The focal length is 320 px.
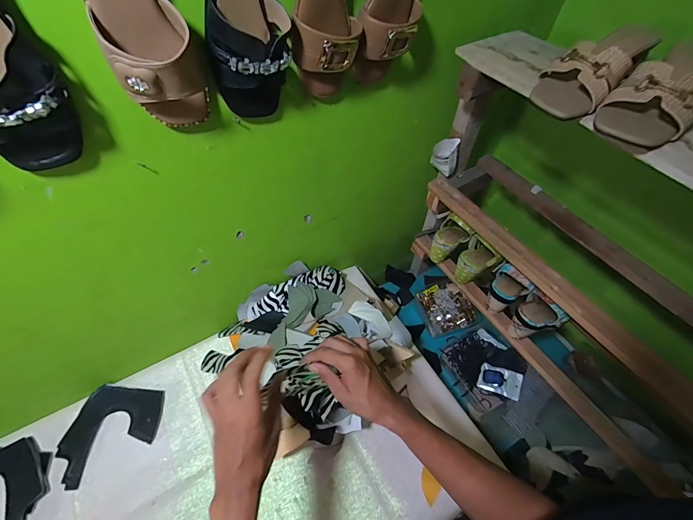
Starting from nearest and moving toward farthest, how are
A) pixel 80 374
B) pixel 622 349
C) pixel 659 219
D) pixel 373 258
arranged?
1. pixel 622 349
2. pixel 659 219
3. pixel 80 374
4. pixel 373 258

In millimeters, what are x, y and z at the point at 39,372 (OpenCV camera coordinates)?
(-593, 218, 616)

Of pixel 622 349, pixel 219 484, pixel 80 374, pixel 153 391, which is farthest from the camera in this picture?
pixel 153 391

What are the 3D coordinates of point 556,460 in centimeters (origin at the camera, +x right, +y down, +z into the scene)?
(49.8, 47.6, 75.5)

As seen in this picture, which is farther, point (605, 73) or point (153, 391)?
point (153, 391)

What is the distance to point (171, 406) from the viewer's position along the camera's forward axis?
2.393 feet

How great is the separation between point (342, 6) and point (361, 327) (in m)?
0.566

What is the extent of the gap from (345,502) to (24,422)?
0.702 m

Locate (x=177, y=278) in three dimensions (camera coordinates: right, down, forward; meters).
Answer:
(-0.351, 0.039, 0.661)

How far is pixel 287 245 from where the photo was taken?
745mm

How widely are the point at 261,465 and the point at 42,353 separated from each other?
1.744 feet

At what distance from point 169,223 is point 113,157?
0.557ft

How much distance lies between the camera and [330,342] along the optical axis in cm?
45.0

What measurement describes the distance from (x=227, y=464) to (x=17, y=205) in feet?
1.327

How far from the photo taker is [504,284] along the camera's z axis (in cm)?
72.2

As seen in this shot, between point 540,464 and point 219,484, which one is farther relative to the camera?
point 540,464

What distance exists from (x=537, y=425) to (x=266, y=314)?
0.738 meters

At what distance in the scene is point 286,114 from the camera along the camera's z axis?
49.6 centimetres

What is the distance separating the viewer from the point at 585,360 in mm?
894

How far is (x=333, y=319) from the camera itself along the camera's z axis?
763mm

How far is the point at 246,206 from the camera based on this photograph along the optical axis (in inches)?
24.98

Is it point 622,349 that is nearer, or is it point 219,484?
point 219,484

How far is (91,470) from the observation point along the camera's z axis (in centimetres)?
65.7
